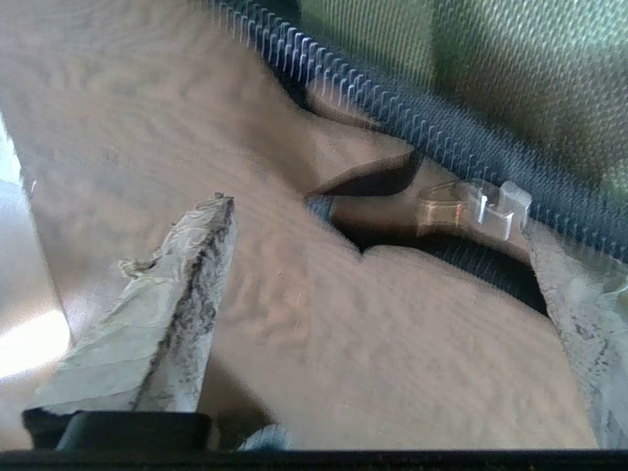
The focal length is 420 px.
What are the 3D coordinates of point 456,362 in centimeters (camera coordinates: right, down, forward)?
(9.9, 8.9, 28.8)

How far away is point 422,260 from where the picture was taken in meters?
0.27

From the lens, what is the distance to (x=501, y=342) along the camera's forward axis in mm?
262

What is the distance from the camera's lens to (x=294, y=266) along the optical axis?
0.34m

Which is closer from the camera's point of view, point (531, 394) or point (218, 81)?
point (531, 394)

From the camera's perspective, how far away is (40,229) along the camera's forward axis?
582 mm

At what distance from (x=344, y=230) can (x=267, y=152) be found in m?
0.08

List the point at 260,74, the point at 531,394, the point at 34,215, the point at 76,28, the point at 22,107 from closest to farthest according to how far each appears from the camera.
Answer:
the point at 531,394 → the point at 260,74 → the point at 76,28 → the point at 22,107 → the point at 34,215

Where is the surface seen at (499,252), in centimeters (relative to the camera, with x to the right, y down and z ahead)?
(10.4, 1.0, 23.1)

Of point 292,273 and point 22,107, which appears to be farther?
point 22,107

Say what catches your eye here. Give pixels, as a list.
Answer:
- zipper teeth (448,137)

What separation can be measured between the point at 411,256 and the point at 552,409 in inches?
5.25

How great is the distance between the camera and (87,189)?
1.566 feet

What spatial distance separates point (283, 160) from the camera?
311 mm

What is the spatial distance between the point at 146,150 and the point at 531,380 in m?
0.36

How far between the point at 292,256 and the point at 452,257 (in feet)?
0.46

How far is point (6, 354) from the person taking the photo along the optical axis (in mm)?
881

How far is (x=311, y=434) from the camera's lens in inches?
16.23
